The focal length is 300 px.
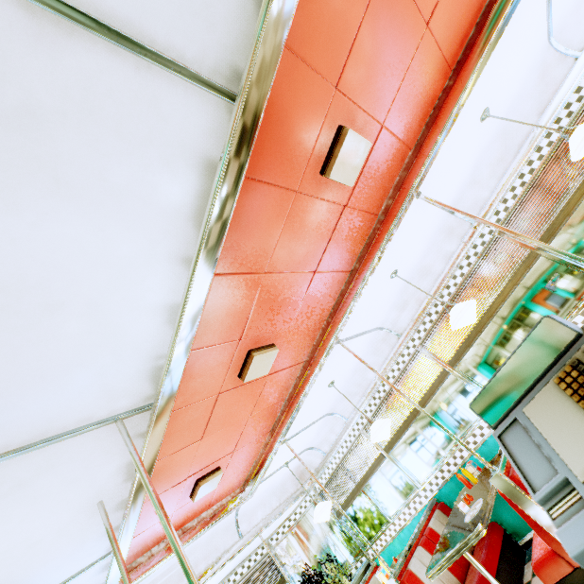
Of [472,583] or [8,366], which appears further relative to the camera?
[472,583]

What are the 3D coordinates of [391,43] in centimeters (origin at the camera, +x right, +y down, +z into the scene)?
(66, -164, 199)

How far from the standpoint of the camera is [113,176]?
1223 millimetres

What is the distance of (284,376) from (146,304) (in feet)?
7.89

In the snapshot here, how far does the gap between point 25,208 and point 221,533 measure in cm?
566

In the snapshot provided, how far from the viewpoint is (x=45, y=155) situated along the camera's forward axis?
41.3 inches

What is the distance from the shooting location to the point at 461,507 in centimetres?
356

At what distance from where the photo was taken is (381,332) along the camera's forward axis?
498cm

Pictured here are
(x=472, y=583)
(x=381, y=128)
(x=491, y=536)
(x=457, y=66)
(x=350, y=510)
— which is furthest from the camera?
(x=350, y=510)

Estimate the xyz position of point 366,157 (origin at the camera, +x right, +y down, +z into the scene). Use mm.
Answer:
(568, -1033, 2312)

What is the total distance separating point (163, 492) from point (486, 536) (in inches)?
165

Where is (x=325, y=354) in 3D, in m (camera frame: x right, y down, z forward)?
(0.41, 0.76, 3.69)

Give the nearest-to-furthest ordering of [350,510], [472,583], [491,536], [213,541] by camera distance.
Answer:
1. [472,583]
2. [491,536]
3. [213,541]
4. [350,510]

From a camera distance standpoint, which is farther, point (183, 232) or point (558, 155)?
point (558, 155)

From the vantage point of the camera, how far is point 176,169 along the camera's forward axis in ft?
4.52

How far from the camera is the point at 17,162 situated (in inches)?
39.7

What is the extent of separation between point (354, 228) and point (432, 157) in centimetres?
94

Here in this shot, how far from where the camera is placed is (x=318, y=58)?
5.55ft

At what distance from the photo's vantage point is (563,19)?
3.29 meters

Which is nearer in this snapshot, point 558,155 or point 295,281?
point 295,281

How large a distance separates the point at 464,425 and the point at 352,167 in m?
4.27

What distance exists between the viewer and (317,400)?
4.82m

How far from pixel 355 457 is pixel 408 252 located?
412 cm
